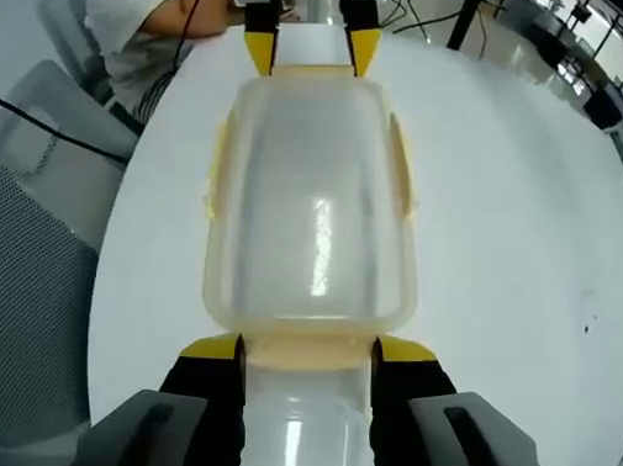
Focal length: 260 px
Which one is deeper in the image, the spot at column 173, row 335 or the spot at column 480, row 137?
=> the spot at column 480, row 137
Taking depth into account, what's the distance between the spot at column 478, row 349 and the spot at column 438, row 340? Roughly is fine.
=> 5 centimetres
how far between the spot at column 501, row 100 and the spot at column 322, row 377
Roughly is fine.
=> 47 centimetres
How far does the spot at column 438, row 340 lie from the point of view of this shot? Roughly is fine.
=> 19 centimetres
I need to know: is the spot at column 322, row 377 over 9 centimetres from the camera?
=> yes
Is distance camera to the spot at column 478, row 349 smaller than 10 centimetres?
=> no
Order the spot at column 501, row 100 and the spot at column 423, row 212 by distance to the camera: which is closest?
=> the spot at column 423, row 212
